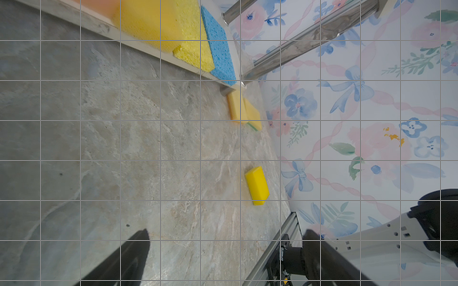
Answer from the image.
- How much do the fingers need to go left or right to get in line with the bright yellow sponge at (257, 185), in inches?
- Right 3.5 inches
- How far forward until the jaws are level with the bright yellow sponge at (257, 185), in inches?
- Approximately 10.9 inches
